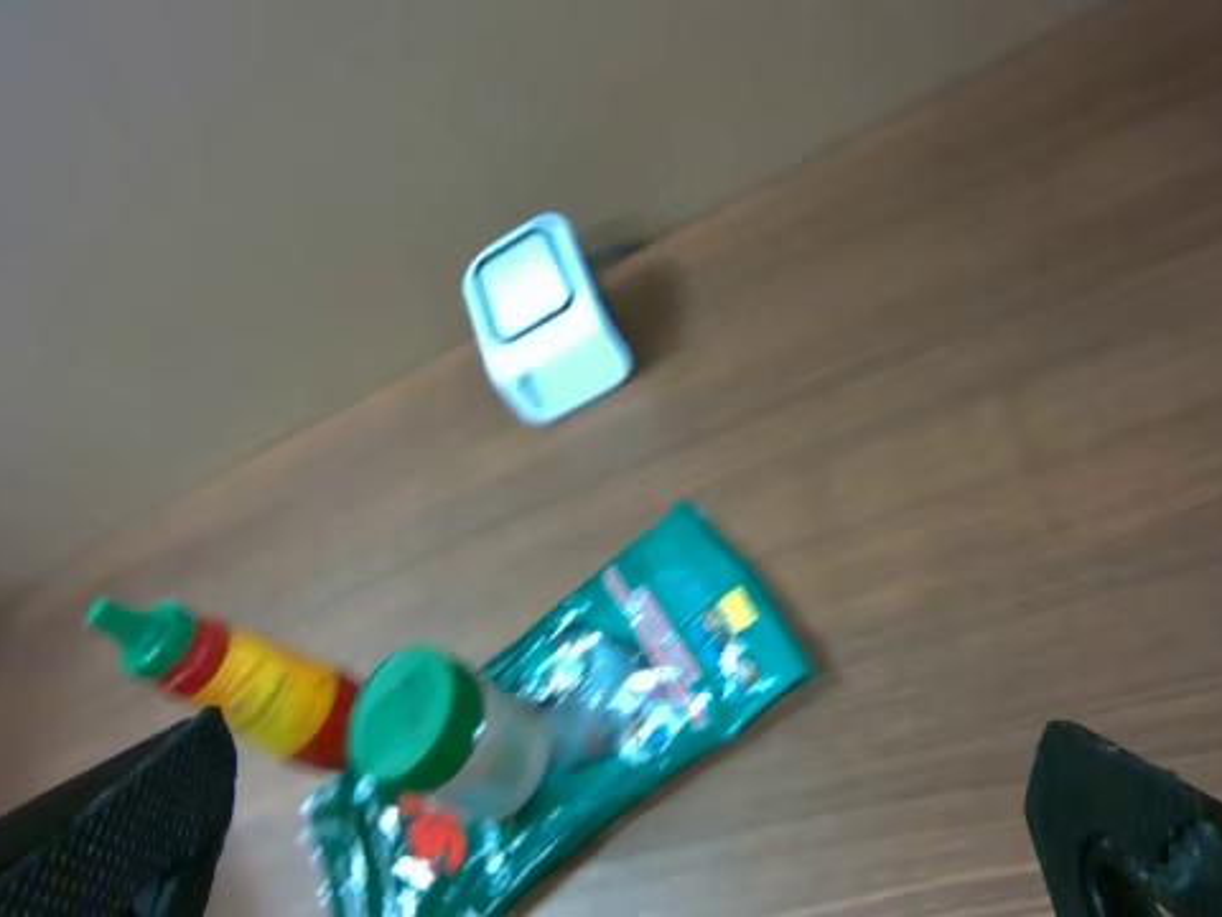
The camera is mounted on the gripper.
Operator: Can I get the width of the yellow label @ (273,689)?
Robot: The yellow label @ (273,689): about 0.067 metres.
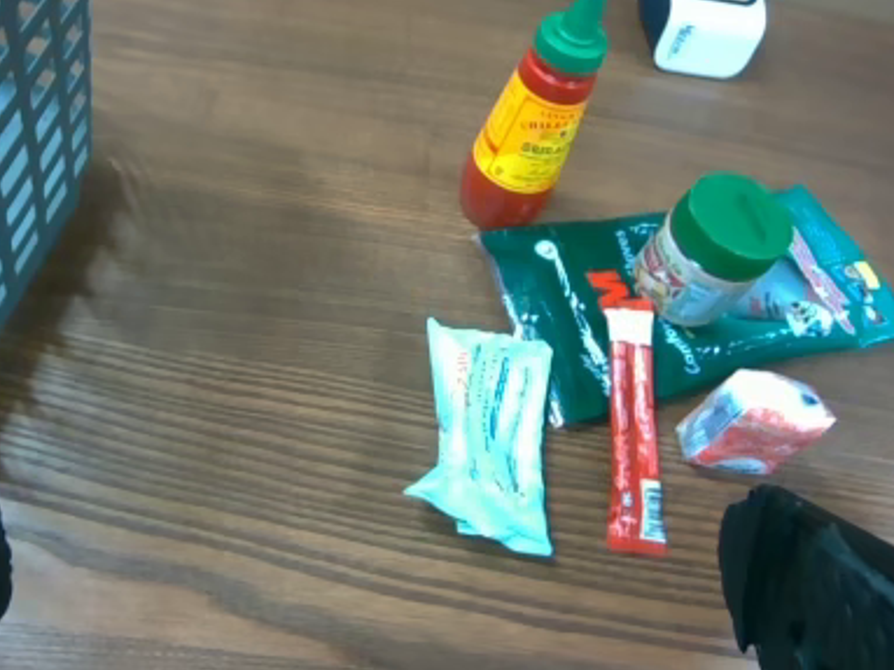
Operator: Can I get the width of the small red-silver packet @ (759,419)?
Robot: The small red-silver packet @ (759,419): about 0.078 metres.
